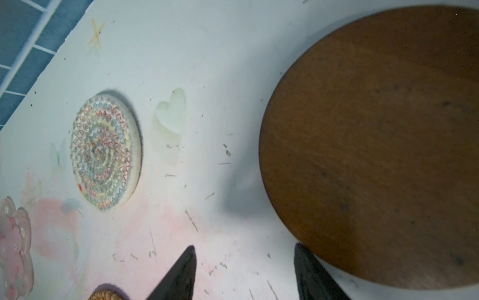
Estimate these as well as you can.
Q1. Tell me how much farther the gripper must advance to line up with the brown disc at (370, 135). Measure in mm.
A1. 9 mm

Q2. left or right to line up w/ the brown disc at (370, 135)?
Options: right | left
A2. right

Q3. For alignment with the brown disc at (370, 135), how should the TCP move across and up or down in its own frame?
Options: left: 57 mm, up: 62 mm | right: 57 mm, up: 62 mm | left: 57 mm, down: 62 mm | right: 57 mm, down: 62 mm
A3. right: 57 mm, up: 62 mm

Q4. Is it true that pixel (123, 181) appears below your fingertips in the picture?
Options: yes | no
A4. no

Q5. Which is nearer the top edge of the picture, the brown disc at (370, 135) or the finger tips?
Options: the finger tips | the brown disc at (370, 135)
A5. the brown disc at (370, 135)

